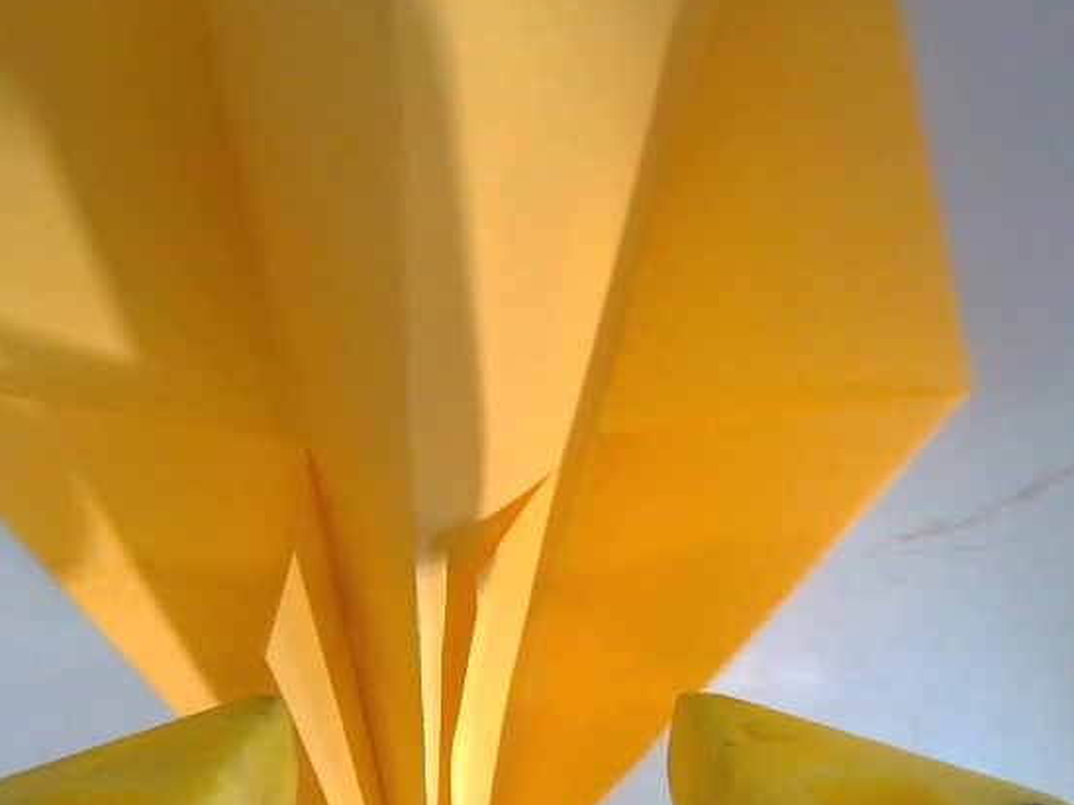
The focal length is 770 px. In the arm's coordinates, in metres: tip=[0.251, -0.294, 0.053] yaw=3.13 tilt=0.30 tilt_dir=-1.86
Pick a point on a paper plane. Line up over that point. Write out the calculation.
Paper plane: pixel (488, 331)
Spot straight below the gripper: (475, 691)
Offset right in the image ≈ 0.002 m
Offset up in the image ≈ 0.049 m
Image right, in the arm's axes = (cos(yaw), sin(yaw)) = (cos(3.13), sin(3.13)) = (-1.000, 0.012)
Image up, in the arm's axes = (-sin(yaw), cos(yaw)) = (-0.012, -1.000)
Move = offset right × image right + offset up × image up = 0.002 × (-1.000, 0.012) + 0.049 × (-0.012, -1.000) = (-0.003, -0.049) m
New position = tip + move = (0.251, -0.294) + (-0.003, -0.049) = (0.248, -0.343) m
Distance to move = √((-0.003)² + (-0.049)²) = 0.049 m
Already lined up (within 0.02 m)? 0.049 ≥ 0.02, so no
